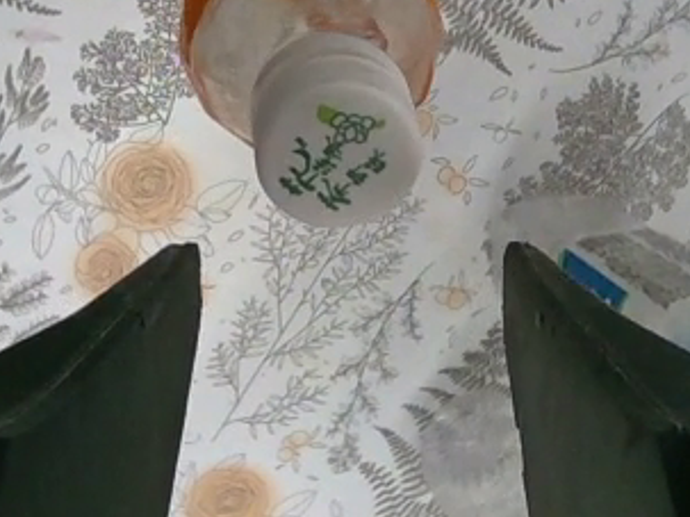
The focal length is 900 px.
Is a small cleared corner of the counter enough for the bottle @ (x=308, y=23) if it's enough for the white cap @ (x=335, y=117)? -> no
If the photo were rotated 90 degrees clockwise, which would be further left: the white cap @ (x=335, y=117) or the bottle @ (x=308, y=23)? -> the white cap
